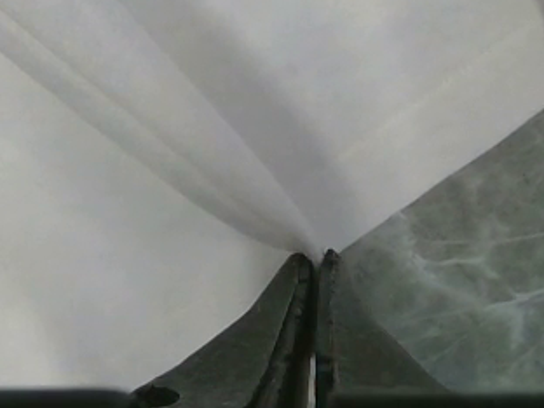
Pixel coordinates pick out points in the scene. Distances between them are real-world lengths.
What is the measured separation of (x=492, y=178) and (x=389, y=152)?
0.119 ft

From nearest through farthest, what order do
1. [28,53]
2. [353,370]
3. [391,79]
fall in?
[353,370] < [28,53] < [391,79]

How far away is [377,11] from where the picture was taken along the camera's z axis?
0.16 metres

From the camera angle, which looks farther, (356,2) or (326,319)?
(356,2)

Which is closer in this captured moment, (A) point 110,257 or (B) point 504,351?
(A) point 110,257

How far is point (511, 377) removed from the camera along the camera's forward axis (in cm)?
23.6

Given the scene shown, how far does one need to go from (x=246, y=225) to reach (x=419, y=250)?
55mm

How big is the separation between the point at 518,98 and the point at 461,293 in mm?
66

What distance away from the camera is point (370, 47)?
0.17m

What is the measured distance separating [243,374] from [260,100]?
0.10 meters

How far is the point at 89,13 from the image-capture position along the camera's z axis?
0.488ft

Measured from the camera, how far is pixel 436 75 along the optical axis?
173 millimetres

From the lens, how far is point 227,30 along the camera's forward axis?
0.16 meters

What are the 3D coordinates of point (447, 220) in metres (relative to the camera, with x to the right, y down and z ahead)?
(0.052, 0.005, 0.198)

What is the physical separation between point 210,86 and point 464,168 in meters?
0.08

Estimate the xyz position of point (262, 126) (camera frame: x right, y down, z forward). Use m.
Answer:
(-0.002, -0.019, 0.171)

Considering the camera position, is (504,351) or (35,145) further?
(504,351)

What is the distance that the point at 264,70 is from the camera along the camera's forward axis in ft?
0.54

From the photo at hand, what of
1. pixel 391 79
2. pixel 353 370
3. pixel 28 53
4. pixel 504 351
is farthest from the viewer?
pixel 504 351

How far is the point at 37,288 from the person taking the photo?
17.9 centimetres

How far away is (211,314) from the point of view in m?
0.19

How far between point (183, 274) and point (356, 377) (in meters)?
0.11

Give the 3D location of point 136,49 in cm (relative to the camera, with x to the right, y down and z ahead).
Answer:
(-2.9, -3.4, 15.4)
